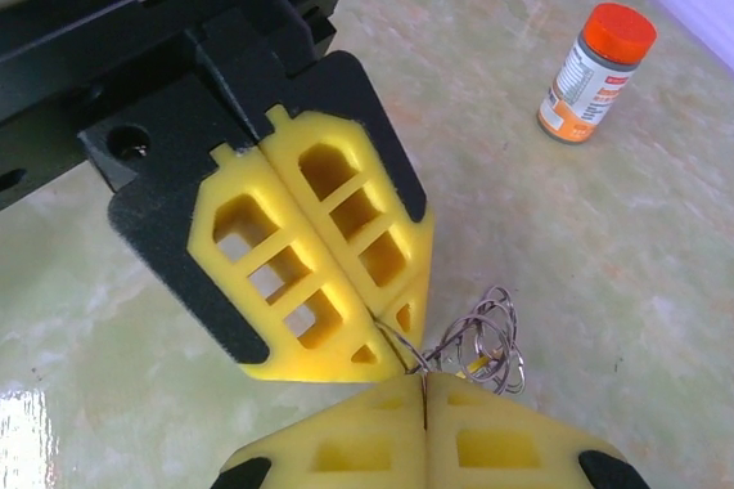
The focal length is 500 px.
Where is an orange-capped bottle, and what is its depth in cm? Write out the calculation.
Pixel: (615, 39)
Edge pixels: (550, 135), (634, 10)
Apparent size = sqrt((634 - 550)**2 + (135 - 10)**2) = 151 px
True size ~ 11.6 cm
Distance = focal length * true size / apparent size = 500 * 11.6 / 151 = 38.4 cm
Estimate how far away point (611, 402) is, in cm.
30.6
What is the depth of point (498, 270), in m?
0.35
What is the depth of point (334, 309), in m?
0.10
